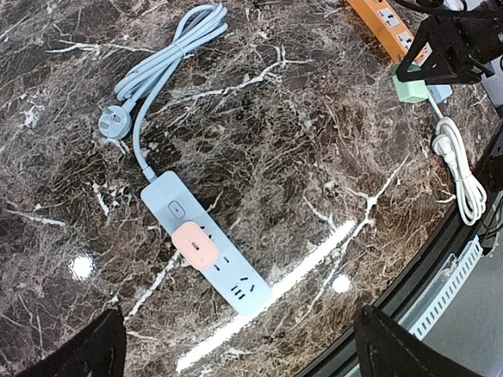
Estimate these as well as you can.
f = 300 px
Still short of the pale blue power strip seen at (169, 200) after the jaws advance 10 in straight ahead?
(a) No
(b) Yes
a

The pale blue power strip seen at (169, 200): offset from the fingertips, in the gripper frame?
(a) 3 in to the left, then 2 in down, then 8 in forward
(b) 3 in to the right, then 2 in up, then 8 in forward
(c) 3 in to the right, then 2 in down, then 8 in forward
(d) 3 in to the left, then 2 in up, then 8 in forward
a

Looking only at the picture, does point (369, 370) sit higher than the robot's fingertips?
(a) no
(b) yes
a

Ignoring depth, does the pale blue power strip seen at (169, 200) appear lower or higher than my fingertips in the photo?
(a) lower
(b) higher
b

